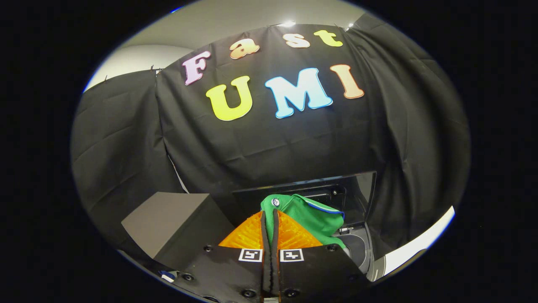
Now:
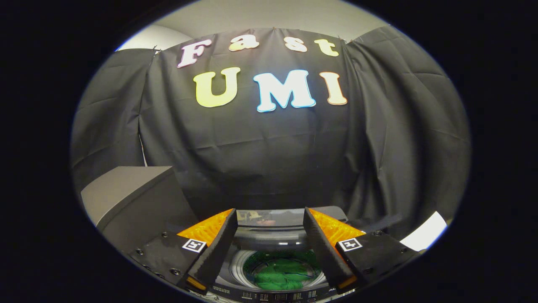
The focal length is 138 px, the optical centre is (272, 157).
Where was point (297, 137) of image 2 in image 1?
[320, 138]
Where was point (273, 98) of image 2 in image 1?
[289, 102]
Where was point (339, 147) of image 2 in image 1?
[363, 142]
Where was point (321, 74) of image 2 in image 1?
[331, 68]
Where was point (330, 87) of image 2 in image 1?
[343, 81]
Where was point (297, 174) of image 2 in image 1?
[325, 173]
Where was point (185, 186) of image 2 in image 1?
[220, 195]
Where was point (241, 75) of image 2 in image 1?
[252, 83]
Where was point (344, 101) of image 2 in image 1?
[360, 93]
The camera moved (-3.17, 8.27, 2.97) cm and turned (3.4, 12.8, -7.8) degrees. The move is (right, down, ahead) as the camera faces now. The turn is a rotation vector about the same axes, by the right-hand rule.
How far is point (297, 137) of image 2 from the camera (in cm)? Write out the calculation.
In image 1: (320, 138)
Lens distortion: small
Without the rotation = (320, 138) rotated by (-3.4, -12.8, 7.8) degrees = (289, 151)
Parallax in y = 151 - 137 = 14 px
Pixels from centre = 151 - 157 = -6 px
Depth = (focal length * move down - pixels from centre * move ahead) / parallax = (138 * 8.27 - (-6) * 2.97) / 14 = (1141.26 - (-17.82)) / 14 = 1159.08 / 14 = 82.8 cm
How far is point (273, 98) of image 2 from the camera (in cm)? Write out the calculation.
In image 1: (289, 102)
Lens distortion: too large to triangulate
Estimated depth ≈ 76.9 cm
